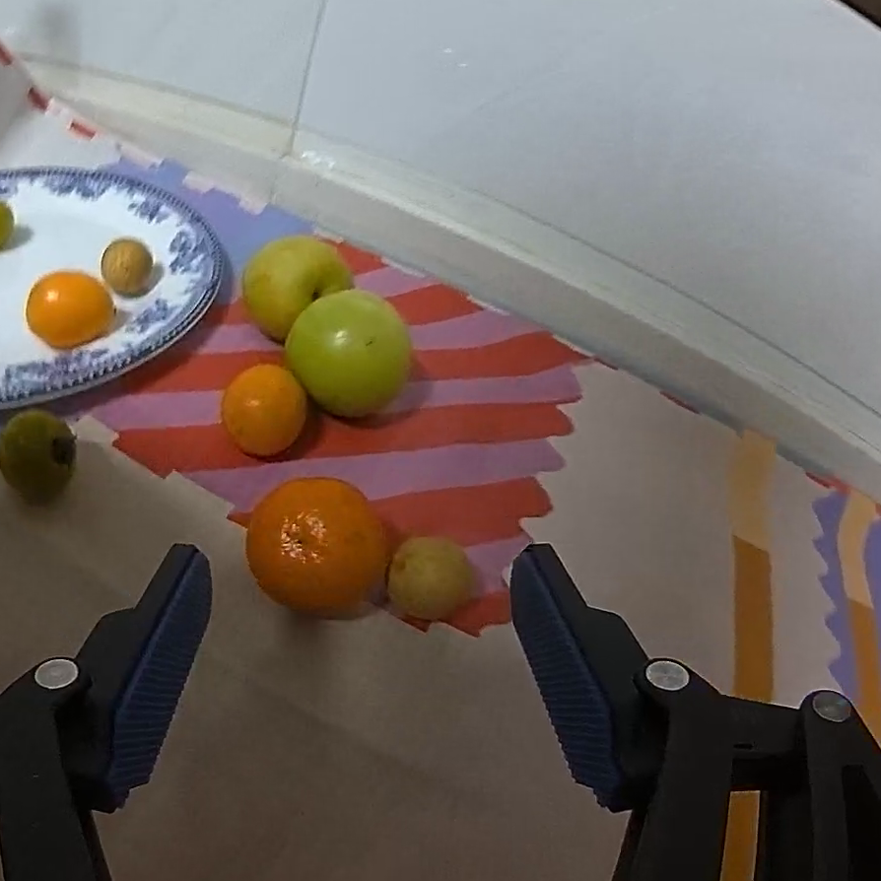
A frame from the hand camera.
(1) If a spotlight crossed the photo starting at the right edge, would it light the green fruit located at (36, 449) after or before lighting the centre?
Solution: after
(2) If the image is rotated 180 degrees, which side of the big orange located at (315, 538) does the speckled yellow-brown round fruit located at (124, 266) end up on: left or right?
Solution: right
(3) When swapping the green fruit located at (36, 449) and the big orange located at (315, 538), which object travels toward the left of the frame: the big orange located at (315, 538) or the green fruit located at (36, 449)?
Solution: the big orange
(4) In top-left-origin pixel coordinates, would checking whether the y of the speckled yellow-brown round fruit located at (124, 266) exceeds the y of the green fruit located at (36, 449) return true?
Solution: no
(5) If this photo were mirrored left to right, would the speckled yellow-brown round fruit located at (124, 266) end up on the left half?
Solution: no
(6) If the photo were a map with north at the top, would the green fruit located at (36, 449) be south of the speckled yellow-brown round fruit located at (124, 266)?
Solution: yes
